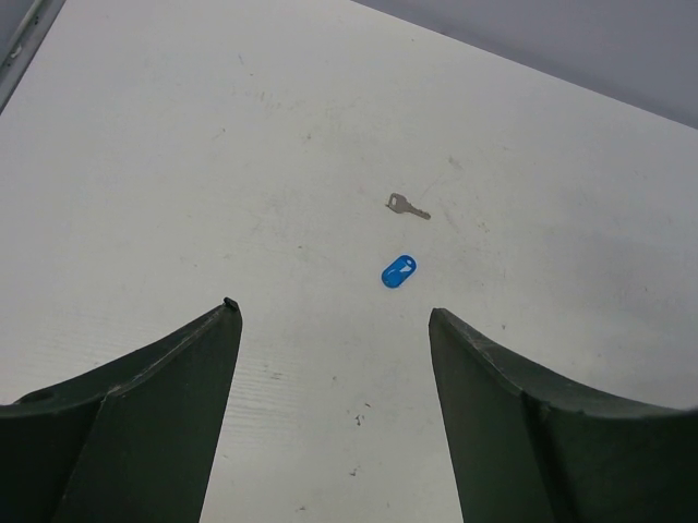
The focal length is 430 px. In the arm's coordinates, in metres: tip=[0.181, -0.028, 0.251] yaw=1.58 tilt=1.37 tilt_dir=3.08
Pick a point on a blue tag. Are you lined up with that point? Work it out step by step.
Blue tag: pixel (400, 269)
Spot straight below the gripper: (247, 411)
Gap right in the image ≈ 0.141 m
Gap up in the image ≈ 0.152 m
Image right, in the arm's axes = (cos(yaw), sin(yaw)) = (cos(1.58), sin(1.58)) = (-0.009, 1.000)
Image up, in the arm's axes = (-sin(yaw), cos(yaw)) = (-1.000, -0.009)
Move = gap right × image right + gap up × image up = 0.141 × (-0.009, 1.000) + 0.152 × (-1.000, -0.009) = (-0.153, 0.140) m
Goal = tip + move = (0.181, -0.028) + (-0.153, 0.140) = (0.028, 0.112) m
Length of the move = √((-0.153)² + 0.140²) = 0.207 m
Lined up (within 0.02 m)? 0.207 ≥ 0.02, so no
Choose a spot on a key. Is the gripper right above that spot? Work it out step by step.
Key: pixel (398, 204)
Spot straight below the gripper: (247, 411)
Gap right in the image ≈ 0.144 m
Gap up in the image ≈ 0.238 m
Image right, in the arm's axes = (cos(yaw), sin(yaw)) = (cos(1.58), sin(1.58)) = (-0.009, 1.000)
Image up, in the arm's axes = (-sin(yaw), cos(yaw)) = (-1.000, -0.009)
Move = gap right × image right + gap up × image up = 0.144 × (-0.009, 1.000) + 0.238 × (-1.000, -0.009) = (-0.239, 0.142) m
Goal = tip + move = (0.181, -0.028) + (-0.239, 0.142) = (-0.058, 0.114) m
Length of the move = √((-0.239)² + 0.142²) = 0.278 m
Lined up (within 0.02 m)? 0.278 ≥ 0.02, so no
